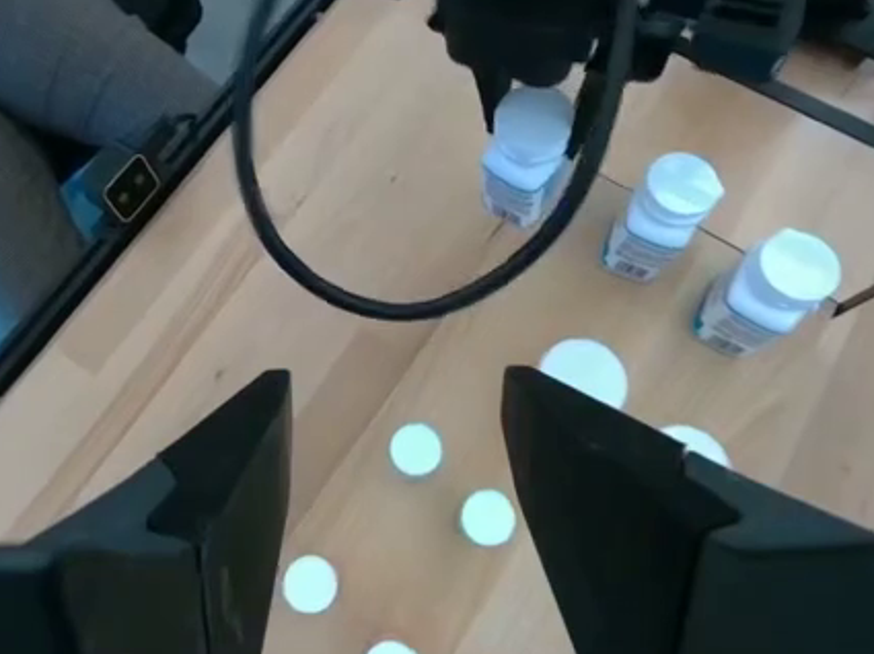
Which direction, right or left, in the camera's frame, would you tell someone to slide the white bottle at (675,200) so it sits level with the gripper side to side?
left
If y counts upward from the bottom of the image, does max(y of the white cap at (578,362), y of the white bottle at (675,200)) equal the y of the white cap at (578,362)?
no
Is the white bottle at (675,200) closer to the image's right edge than to its left edge?
yes
If this photo were flipped top-to-bottom, on which side of centre would the white cap at (578,362) be: right or left?
right
